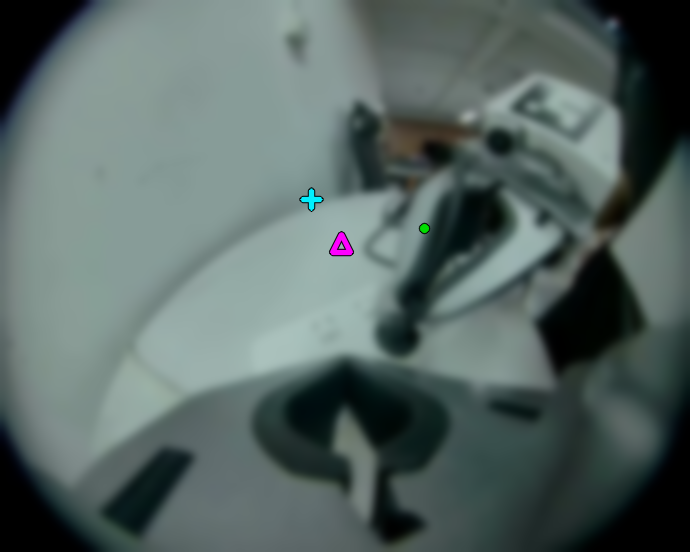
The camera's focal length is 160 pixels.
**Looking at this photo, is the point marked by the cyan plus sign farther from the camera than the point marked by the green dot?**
Yep

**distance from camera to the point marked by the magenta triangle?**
~28.6 centimeters

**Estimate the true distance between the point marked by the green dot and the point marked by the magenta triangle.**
~20.5 centimeters

